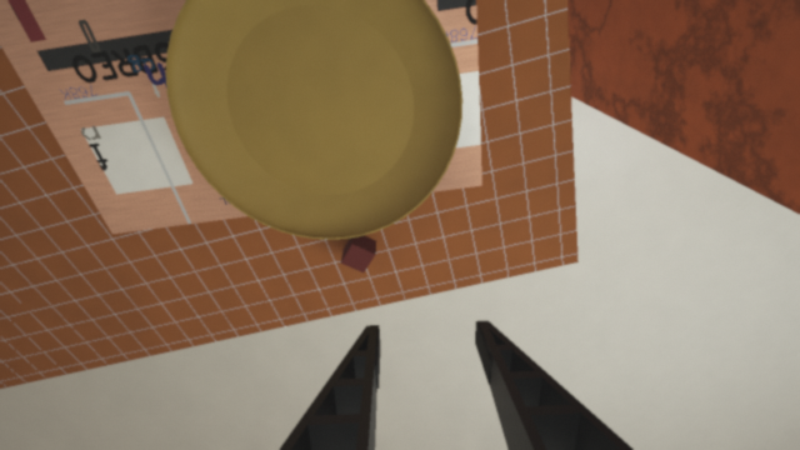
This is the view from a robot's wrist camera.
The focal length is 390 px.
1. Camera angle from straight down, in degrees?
Roughly 30°.
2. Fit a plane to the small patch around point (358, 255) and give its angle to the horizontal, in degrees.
Roughly 1°.
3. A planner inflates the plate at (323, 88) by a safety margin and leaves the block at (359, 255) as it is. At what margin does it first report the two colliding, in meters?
Roughly 0.006 metres.
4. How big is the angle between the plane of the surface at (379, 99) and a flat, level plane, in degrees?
Roughly 0°.
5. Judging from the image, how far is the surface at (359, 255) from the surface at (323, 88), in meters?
Roughly 0.180 metres.
